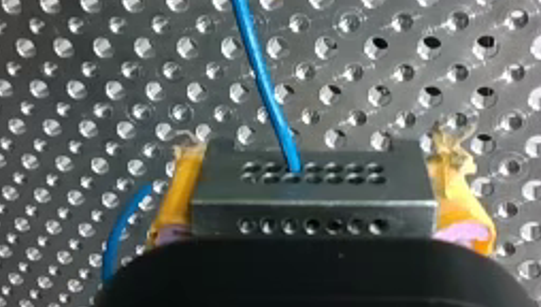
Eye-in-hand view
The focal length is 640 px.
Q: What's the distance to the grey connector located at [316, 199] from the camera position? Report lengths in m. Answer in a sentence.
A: The camera sees the grey connector located at [316, 199] at a depth of 0.106 m.
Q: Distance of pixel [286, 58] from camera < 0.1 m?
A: No.
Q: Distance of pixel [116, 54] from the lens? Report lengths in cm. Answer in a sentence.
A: Seen from the camera, pixel [116, 54] lies at a depth of 28.3 cm.
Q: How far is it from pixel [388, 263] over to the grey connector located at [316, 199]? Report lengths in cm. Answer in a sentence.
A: The direct distance between pixel [388, 263] and the grey connector located at [316, 199] works out to 2.5 cm.
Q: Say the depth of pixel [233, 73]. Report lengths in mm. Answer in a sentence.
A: From the lens, pixel [233, 73] is about 269 mm away.
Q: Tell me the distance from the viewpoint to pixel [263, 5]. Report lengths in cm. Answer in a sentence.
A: In this image, the depth of pixel [263, 5] is roughly 24.9 cm.
